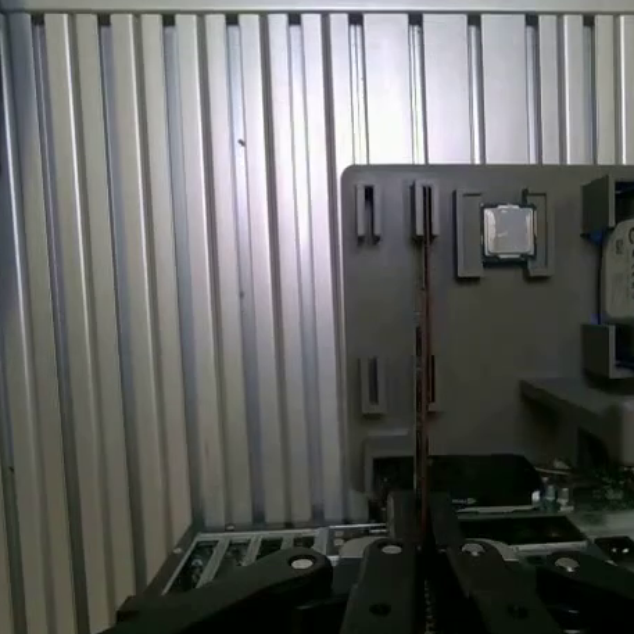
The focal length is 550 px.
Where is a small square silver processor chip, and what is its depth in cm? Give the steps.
Position in the image: (508, 225)
Edge pixels: (509, 206), (509, 261)
Apparent size = 261 - 206 = 55 px
Real size ≈ 3.5 cm
Distance from the camera = focal length · real size / apparent size = 550 · 3.5 / 55 = 35.0 cm
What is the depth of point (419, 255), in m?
0.35
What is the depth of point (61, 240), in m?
0.35
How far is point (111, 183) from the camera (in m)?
0.35
